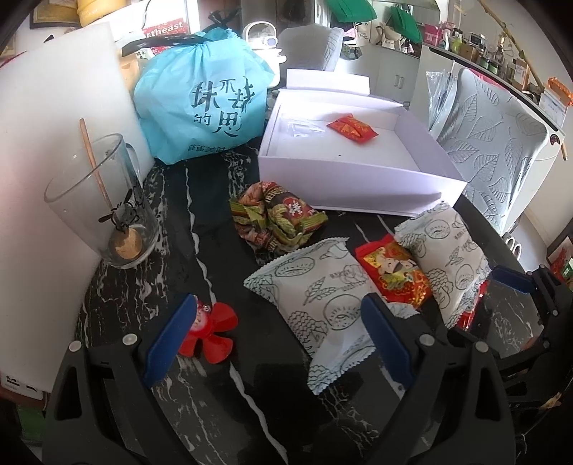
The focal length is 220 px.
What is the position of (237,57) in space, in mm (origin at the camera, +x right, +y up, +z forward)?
(-52, 210, 205)

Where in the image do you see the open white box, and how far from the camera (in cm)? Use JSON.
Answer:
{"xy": [358, 178], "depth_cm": 18.7}

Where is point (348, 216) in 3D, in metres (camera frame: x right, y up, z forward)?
(0.071, 0.014, 0.218)

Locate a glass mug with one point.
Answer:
[107, 211]

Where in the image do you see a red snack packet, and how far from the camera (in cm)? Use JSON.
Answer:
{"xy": [391, 271], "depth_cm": 14.8}

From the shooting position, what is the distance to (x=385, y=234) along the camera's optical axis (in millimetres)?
202

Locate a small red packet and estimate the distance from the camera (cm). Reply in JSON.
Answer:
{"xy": [353, 128], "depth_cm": 30.2}

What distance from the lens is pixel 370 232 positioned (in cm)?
20.5

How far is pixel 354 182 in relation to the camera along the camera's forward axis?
0.623 ft

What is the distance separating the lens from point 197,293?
6.70 inches

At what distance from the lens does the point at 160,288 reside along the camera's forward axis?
6.75 inches

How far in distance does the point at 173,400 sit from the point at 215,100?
11.54 inches

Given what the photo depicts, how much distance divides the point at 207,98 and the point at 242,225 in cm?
15.4

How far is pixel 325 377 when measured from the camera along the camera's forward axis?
0.354 feet

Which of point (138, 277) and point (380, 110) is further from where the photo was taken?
point (380, 110)

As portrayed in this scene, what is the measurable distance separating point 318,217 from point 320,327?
10.0cm

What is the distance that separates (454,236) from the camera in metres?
0.143

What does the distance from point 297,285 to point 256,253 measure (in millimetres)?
70

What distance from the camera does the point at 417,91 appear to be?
1153mm

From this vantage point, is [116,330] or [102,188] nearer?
[102,188]

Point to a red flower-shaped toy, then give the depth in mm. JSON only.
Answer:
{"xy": [211, 336], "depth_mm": 141}

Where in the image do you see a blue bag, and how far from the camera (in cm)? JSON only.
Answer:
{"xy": [204, 107], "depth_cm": 21.2}

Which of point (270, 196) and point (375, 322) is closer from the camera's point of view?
point (375, 322)
